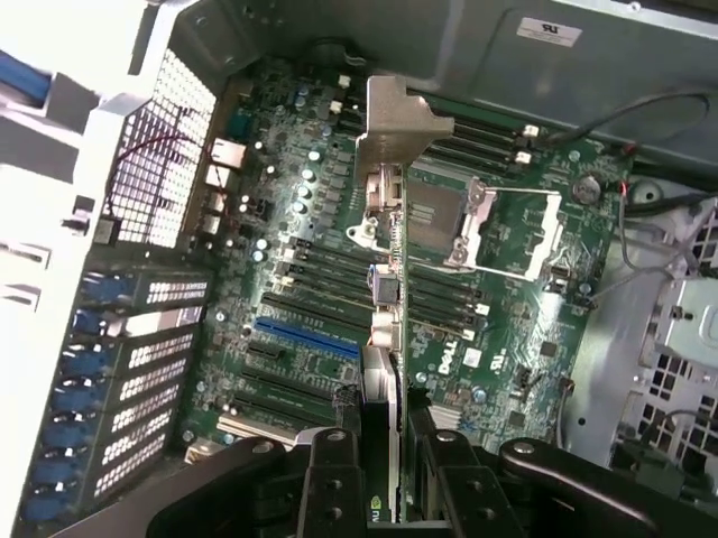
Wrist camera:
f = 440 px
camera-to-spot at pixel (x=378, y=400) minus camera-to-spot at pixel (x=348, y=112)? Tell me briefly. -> Depth difference is -20.2 cm.
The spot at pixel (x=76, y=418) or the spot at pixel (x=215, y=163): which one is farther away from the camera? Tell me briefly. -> The spot at pixel (x=215, y=163), it's more distant.
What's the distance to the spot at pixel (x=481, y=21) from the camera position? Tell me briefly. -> Estimated at 23.9 cm.
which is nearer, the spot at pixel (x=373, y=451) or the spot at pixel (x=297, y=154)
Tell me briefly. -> The spot at pixel (x=373, y=451), it seems.
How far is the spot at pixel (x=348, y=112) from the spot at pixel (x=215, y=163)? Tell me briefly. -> Estimated: 10.8 cm.
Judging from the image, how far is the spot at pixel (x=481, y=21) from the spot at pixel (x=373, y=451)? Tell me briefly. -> Approximately 22.8 cm.
